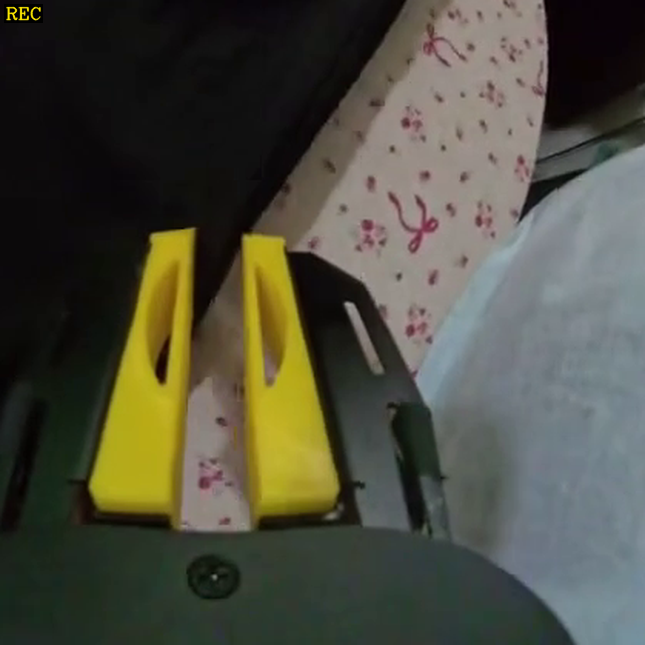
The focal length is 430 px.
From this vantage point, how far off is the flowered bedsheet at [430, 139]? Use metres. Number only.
0.215
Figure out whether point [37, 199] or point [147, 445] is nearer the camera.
point [147, 445]
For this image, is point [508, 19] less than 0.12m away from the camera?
no
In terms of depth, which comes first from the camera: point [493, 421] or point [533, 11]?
point [493, 421]
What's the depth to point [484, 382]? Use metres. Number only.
0.188
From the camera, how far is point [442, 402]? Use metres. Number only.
0.205
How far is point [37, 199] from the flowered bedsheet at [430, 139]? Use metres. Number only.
0.195
